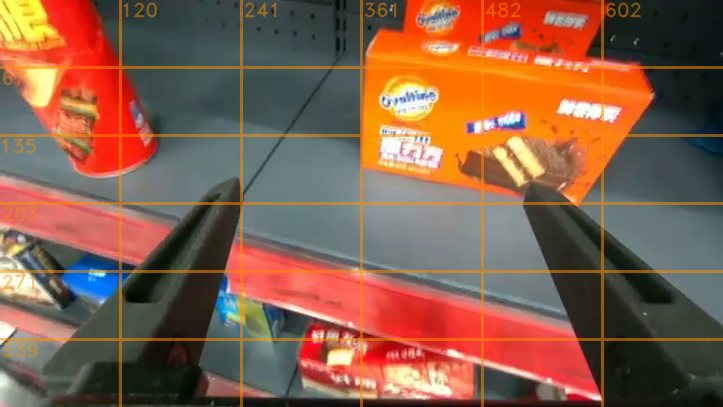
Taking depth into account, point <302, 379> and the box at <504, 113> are 514 mm apart.
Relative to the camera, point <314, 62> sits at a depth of 438 mm.
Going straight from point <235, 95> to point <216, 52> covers 100 mm.
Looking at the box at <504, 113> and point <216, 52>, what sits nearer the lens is the box at <504, 113>.
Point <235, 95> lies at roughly 385 mm from the camera.
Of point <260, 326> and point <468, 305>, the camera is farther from point <260, 326>.
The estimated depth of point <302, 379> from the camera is 585 mm.
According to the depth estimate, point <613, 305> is 81 mm from the camera.
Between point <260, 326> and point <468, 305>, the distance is 446 mm.
